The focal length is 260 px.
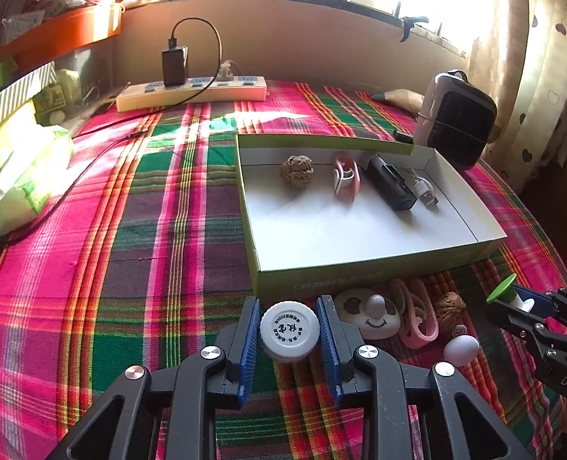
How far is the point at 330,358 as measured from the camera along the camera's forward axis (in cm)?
7.9

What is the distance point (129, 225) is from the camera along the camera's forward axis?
18.0cm

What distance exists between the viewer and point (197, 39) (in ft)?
1.394

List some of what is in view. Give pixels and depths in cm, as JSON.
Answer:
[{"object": "white smiley disc", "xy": [367, 317], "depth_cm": 13.0}, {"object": "white round cap", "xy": [289, 331], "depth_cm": 10.5}, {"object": "walnut", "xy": [450, 304], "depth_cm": 13.4}, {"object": "green-sided box", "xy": [370, 274], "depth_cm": 15.0}, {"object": "pink clip", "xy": [417, 317], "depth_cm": 13.9}]

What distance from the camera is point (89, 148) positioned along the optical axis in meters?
0.249

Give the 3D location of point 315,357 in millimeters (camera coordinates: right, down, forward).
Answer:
(18, 73, 134)

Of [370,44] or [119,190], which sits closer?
[119,190]

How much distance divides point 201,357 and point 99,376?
97mm

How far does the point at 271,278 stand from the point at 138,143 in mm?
250

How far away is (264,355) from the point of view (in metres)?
0.132

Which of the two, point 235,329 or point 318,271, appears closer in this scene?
point 235,329

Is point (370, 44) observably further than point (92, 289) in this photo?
Yes

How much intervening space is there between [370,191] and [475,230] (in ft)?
0.429

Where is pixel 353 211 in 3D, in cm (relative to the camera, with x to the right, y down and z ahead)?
(6.1, -1.7, 21.8)

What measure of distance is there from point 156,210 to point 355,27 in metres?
0.587

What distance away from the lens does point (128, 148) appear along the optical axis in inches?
9.90

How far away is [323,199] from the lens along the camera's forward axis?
223mm

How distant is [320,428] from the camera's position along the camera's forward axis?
0.344ft
